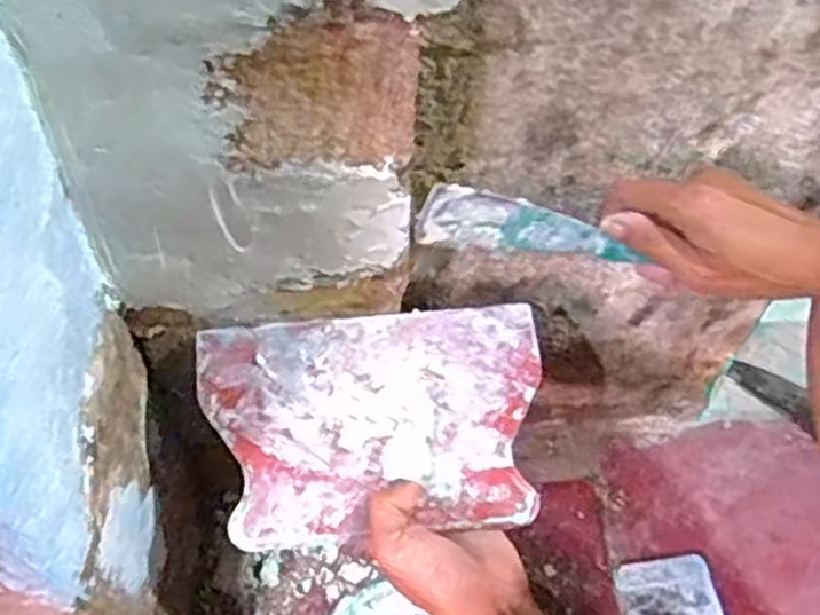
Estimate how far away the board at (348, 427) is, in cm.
52.9
